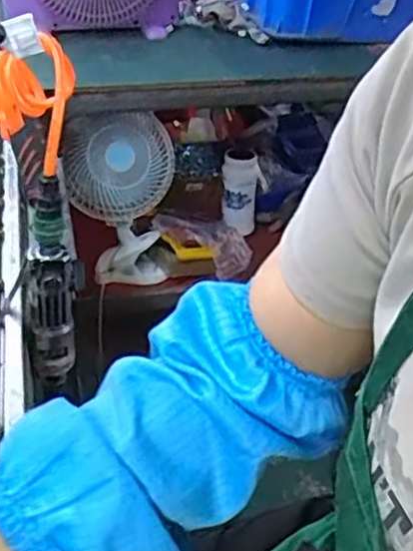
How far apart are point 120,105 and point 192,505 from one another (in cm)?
79.2

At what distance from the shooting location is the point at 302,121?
5.582 feet

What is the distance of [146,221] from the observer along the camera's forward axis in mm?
1297

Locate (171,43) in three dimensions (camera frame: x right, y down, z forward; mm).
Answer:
(-64, -420, 1184)

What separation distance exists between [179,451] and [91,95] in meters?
0.756

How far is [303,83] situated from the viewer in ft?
3.552

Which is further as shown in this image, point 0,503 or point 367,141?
point 0,503

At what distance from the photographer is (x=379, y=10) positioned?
118.1cm

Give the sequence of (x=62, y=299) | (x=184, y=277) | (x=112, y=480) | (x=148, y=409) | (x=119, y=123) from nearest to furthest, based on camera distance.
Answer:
(x=112, y=480) < (x=148, y=409) < (x=62, y=299) < (x=119, y=123) < (x=184, y=277)

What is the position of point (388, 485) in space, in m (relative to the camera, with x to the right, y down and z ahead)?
(0.071, 0.082, 0.262)

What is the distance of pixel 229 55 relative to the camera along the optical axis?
1.166m

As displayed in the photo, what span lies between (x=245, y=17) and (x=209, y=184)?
421 millimetres

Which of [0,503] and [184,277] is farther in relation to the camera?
[184,277]

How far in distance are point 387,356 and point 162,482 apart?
14.4cm

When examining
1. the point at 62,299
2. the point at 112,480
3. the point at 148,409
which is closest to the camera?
the point at 112,480

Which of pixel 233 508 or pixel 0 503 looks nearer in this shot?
pixel 0 503

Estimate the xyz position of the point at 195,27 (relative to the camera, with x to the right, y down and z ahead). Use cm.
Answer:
(-2.2, -47.4, 124.9)

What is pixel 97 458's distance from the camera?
325 mm

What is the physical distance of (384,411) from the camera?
0.888ft

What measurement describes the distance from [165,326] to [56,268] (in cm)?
25.2

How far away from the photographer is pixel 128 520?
1.045ft

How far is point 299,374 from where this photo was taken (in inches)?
14.25

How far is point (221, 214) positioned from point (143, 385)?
109.3cm
